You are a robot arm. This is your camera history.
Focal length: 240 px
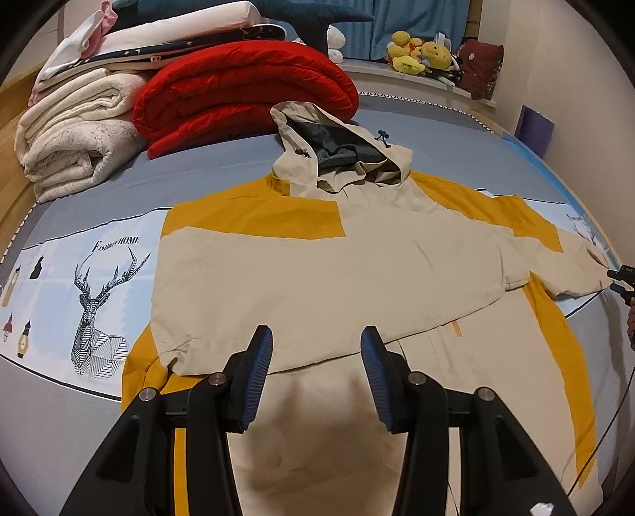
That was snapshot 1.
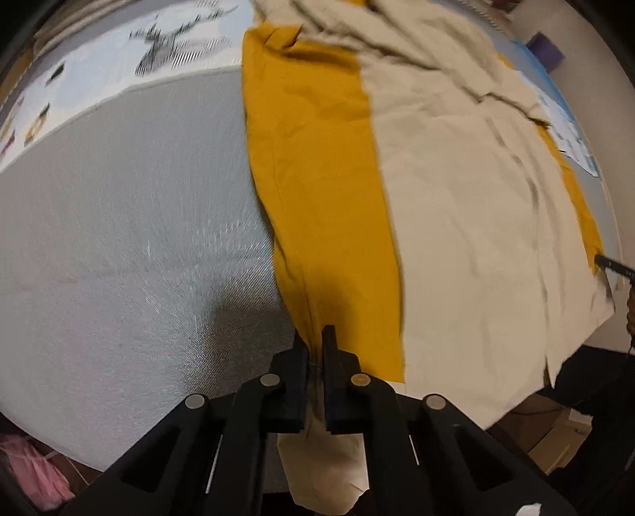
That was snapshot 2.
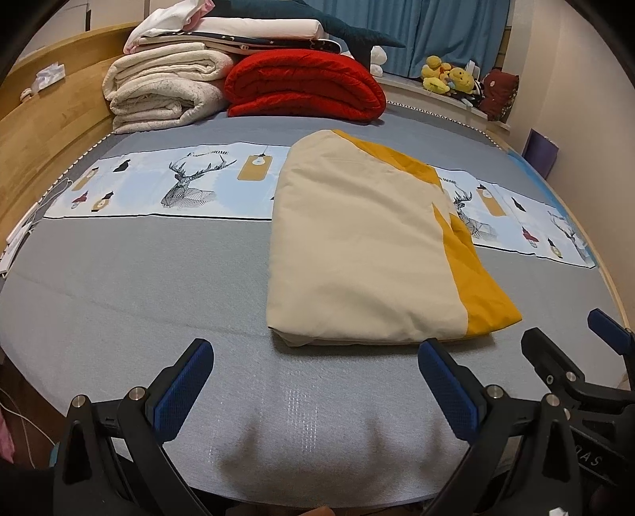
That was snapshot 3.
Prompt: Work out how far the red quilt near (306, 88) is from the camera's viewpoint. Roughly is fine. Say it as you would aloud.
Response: Sixty-two centimetres.

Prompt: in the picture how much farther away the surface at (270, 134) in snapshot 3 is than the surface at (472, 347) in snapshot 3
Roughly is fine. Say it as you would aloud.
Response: Thirty-five centimetres.

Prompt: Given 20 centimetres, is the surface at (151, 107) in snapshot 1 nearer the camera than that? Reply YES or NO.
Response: NO.

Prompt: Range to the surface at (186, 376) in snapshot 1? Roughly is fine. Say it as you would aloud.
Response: Nineteen centimetres.

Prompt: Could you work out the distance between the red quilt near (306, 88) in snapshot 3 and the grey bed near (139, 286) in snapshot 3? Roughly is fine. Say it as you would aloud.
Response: Seventy-two centimetres.

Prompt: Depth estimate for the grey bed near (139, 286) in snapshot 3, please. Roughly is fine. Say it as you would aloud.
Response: Twenty-nine centimetres.

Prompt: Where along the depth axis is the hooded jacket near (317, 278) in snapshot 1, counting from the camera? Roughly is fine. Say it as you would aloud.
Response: Twenty-six centimetres.

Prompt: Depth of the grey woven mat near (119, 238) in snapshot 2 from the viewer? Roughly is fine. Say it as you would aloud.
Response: Fourteen centimetres.

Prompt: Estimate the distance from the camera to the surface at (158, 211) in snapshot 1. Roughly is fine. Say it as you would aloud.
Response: Thirty-six centimetres.

